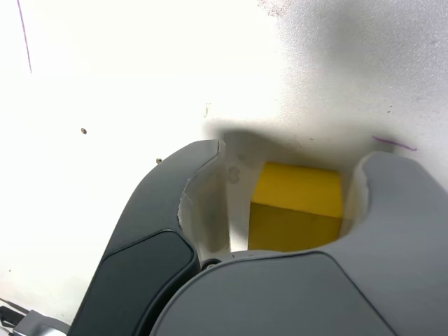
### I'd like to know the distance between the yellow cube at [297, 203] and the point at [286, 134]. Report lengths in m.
0.041

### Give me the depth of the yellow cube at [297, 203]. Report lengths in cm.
12.2

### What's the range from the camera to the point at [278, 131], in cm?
14.5

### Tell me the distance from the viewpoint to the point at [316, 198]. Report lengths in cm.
12.4

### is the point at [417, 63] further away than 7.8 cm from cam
Yes

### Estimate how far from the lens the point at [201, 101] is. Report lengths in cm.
15.0

